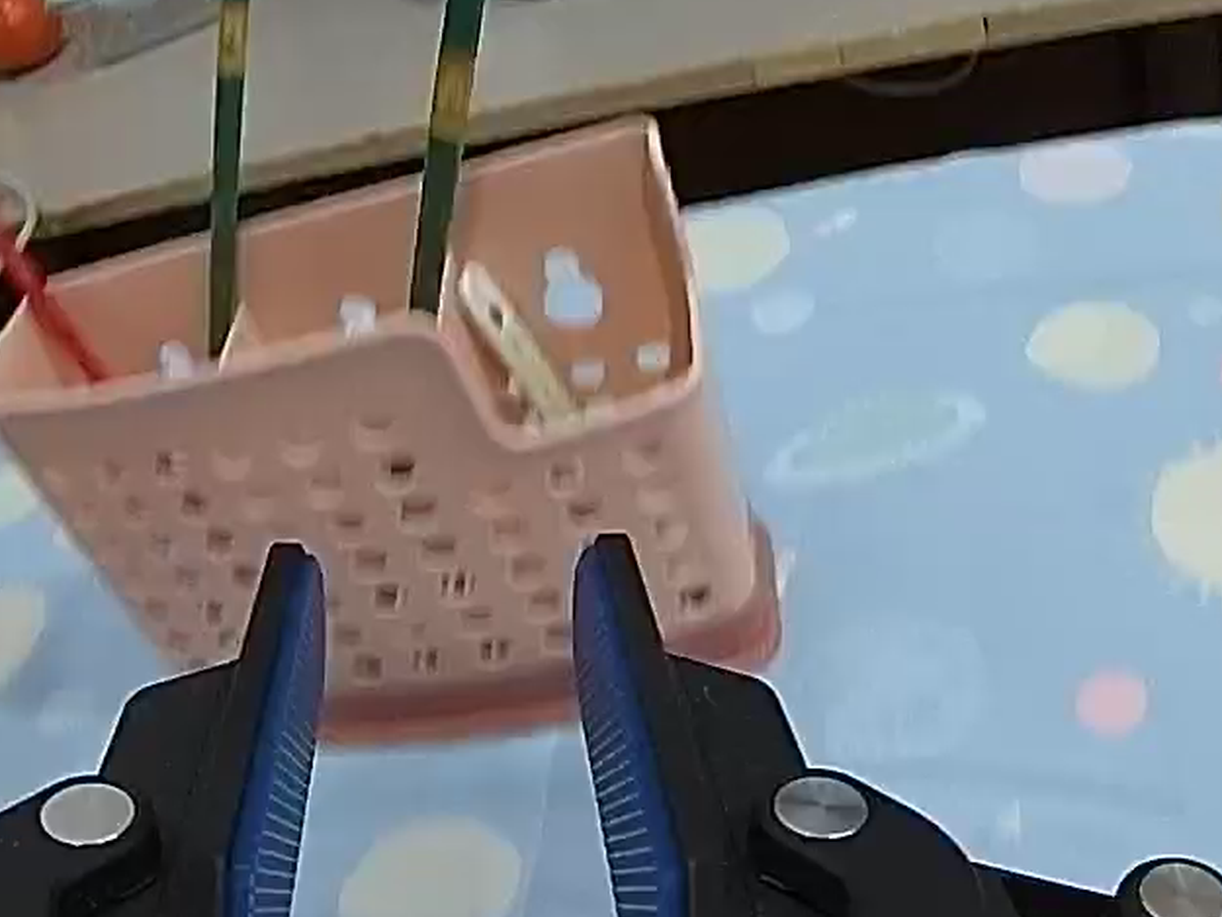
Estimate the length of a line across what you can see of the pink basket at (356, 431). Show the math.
Actual size ~ 15.3 cm
Edge pixels: (295, 209), (430, 724)
Apparent size = sqrt((430 - 295)**2 + (724 - 209)**2) = 532 px
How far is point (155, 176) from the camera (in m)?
0.664
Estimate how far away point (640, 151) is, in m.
0.295
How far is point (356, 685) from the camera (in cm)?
33.8
